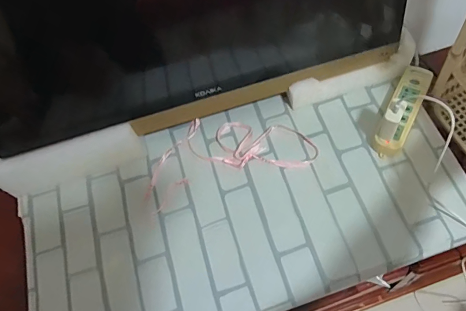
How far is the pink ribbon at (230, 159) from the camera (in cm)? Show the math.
Endpoints: (144, 197), (316, 145)
Physical span ≈ 33.6 cm
Span in the image = √((316 - 144)² + (197 - 145)²) = 180 px
Focal length ≈ 370 px
Distance = focal length × physical span / span in the image = 370 × 33.6 / 180 = 69.1 cm
